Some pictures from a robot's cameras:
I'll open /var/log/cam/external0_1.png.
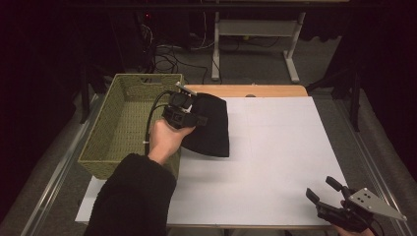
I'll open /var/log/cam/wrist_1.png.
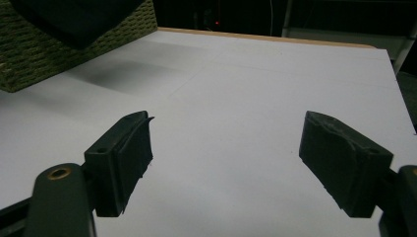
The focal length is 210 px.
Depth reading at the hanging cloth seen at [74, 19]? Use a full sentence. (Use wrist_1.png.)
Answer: From the lens, the hanging cloth seen at [74, 19] is about 27.9 centimeters away.
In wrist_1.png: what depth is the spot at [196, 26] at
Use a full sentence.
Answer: The spot at [196, 26] lies at roughly 163.3 centimeters from the camera.
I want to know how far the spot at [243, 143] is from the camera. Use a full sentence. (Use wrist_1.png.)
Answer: Seen from the camera, the spot at [243, 143] lies at a depth of 21.6 centimeters.
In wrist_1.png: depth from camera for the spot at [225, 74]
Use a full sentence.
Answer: The camera's distance to the spot at [225, 74] comes out to 34.5 centimeters.
